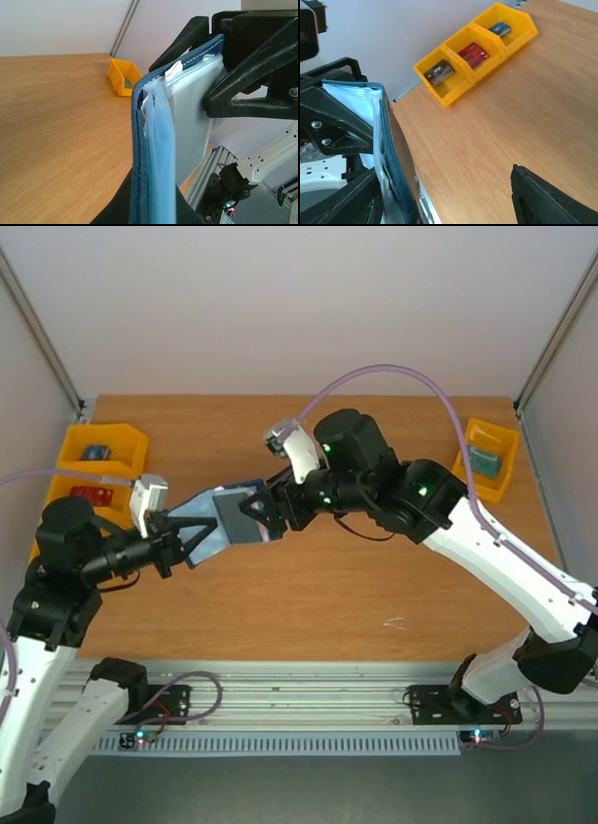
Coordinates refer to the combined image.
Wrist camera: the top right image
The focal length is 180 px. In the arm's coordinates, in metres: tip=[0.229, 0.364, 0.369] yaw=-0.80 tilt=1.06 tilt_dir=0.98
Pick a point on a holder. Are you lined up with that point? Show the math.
Holder: pixel (388, 154)
Spot straight below the gripper: (507, 215)
Error right in the picture ≈ -0.018 m
Error up in the picture ≈ 0.003 m
Picture right, in the arm's axes = (cos(yaw), sin(yaw)) = (cos(-0.80), sin(-0.80)) = (0.697, -0.717)
Picture up, in the arm's axes = (-sin(yaw), cos(yaw)) = (0.717, 0.697)
Move = error right · picture right + error up · picture up = -0.018 · (0.697, -0.717) + 0.003 · (0.717, 0.697) = (-0.010, 0.015) m
Target = tip + move = (0.229, 0.364) + (-0.010, 0.015) = (0.219, 0.379) m
Distance to move = √((-0.010)² + 0.015²) = 0.018 m
Lined up (within 0.02 m)? 0.018 < 0.02, so yes
